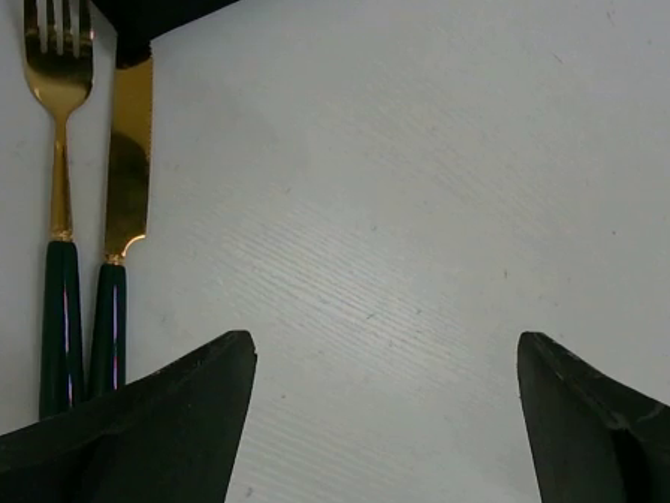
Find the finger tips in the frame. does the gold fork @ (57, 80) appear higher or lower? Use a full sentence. The gold fork @ (57, 80) is higher in the frame.
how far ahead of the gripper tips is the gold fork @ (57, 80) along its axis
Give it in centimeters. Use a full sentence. Along where the gripper points, the separation between its tips and the gold fork @ (57, 80) is 12.4 cm.
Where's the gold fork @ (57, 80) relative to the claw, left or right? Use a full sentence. For alignment with the gold fork @ (57, 80), the direction of travel is left.
